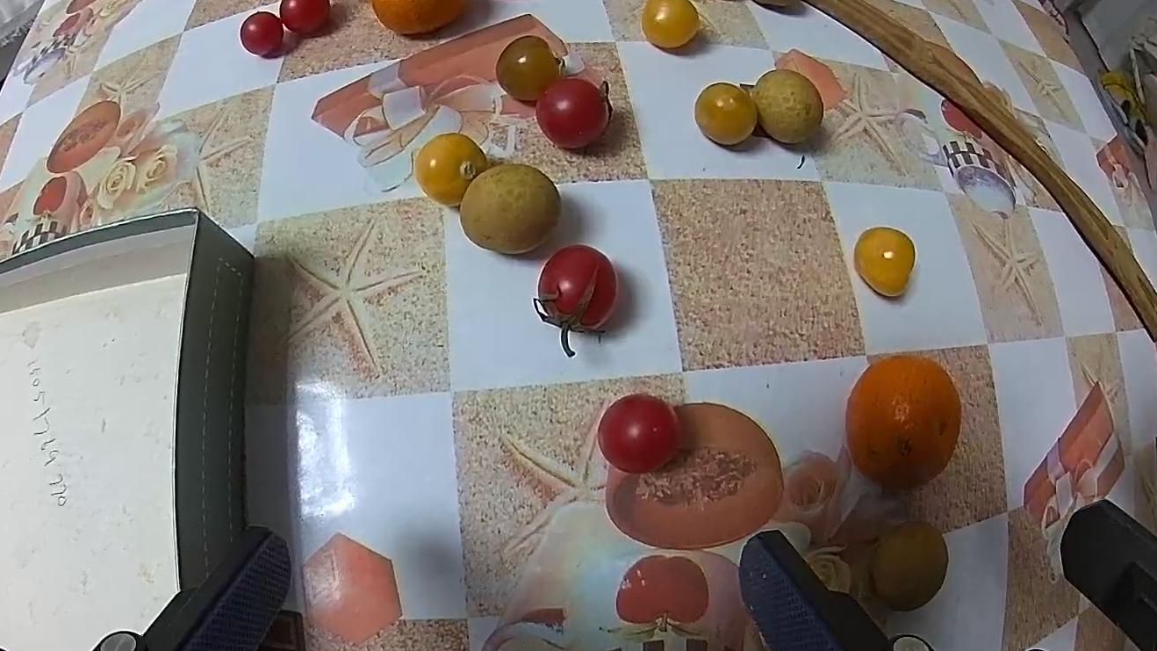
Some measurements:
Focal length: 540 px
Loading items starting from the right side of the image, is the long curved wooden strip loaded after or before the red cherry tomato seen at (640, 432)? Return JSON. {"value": "before"}
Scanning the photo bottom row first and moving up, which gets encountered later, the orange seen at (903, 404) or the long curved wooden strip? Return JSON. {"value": "the long curved wooden strip"}
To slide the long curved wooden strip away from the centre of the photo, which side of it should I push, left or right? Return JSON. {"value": "left"}
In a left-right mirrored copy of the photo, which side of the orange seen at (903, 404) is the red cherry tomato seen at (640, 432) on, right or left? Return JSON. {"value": "right"}
